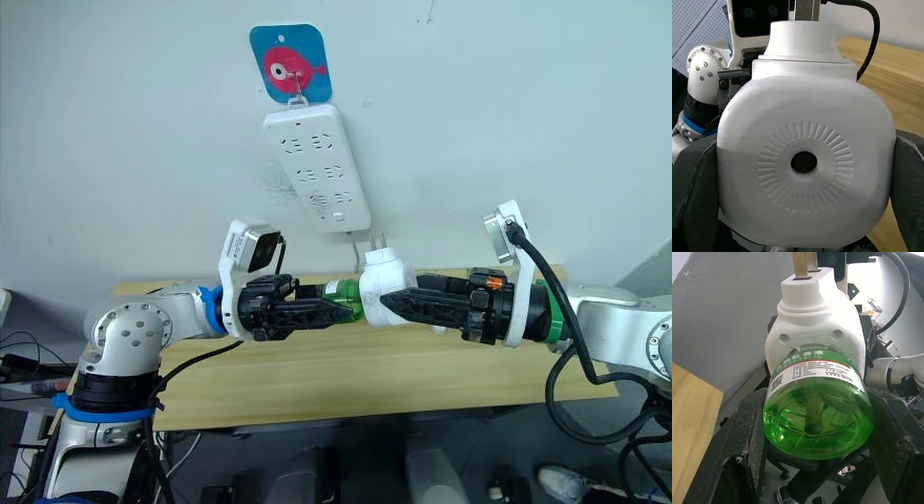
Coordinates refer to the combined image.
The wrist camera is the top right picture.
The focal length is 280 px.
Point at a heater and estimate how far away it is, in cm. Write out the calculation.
Location: (806, 153)
Edge pixels: (806, 21), (806, 246)
Size in pixels = 246 - 21 = 225 px
Physical size ~ 7.6 cm
Depth = focal length * physical size / size in pixels = 280 * 7.6 / 225 = 9.5 cm
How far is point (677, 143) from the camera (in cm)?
36.1
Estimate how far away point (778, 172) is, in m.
0.089
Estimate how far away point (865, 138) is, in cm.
8.6
